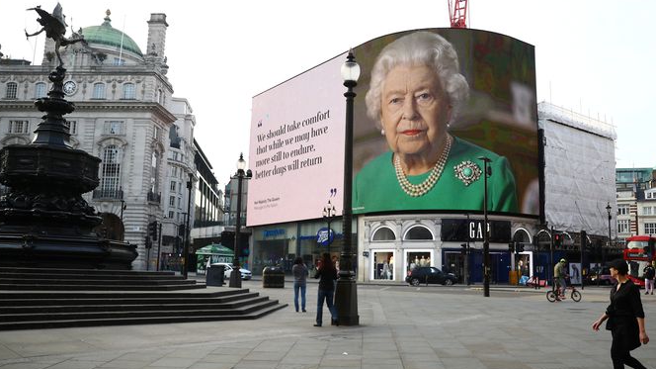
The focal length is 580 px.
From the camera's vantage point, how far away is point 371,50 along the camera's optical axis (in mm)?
60401

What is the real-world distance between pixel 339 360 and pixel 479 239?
1881 inches

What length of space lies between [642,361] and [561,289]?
20.5m

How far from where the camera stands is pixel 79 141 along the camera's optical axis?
225ft

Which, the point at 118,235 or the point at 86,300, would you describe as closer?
the point at 86,300

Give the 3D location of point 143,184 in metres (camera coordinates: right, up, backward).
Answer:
(-21.78, 0.00, -68.43)

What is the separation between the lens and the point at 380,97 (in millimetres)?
58676

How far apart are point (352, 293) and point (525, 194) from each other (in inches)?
1842

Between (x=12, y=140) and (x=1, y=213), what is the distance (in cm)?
5909

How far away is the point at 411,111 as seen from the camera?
183ft

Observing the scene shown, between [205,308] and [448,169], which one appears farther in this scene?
[448,169]

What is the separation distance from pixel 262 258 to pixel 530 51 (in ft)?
132

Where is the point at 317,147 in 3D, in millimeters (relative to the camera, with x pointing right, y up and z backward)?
(-1172, 4142, -65811)

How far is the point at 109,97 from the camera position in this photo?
2736 inches

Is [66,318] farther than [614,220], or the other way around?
[614,220]

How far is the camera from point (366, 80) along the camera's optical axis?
6103 centimetres

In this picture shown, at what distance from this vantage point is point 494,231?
5654cm

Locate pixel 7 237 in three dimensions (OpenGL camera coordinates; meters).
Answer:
(-9.11, -1.52, -16.39)

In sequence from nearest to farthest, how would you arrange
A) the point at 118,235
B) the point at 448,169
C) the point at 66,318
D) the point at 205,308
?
the point at 66,318 → the point at 205,308 → the point at 448,169 → the point at 118,235

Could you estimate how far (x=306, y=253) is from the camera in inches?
2651

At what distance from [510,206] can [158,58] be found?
1937 inches

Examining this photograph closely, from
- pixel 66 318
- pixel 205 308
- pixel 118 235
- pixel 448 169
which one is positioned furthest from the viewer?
pixel 118 235

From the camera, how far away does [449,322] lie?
53.5 feet
